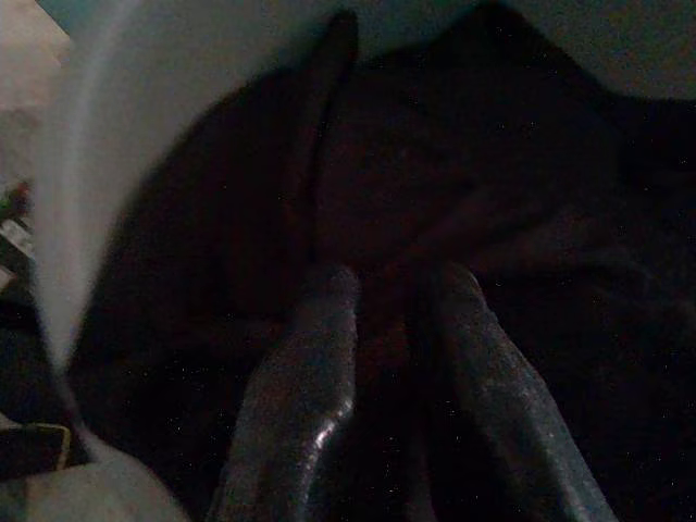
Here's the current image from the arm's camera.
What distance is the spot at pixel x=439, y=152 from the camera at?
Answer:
18.9 cm from the camera.
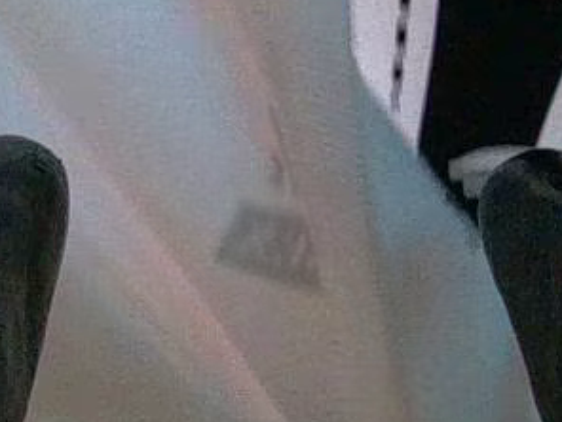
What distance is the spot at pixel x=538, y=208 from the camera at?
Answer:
8.4 cm from the camera.
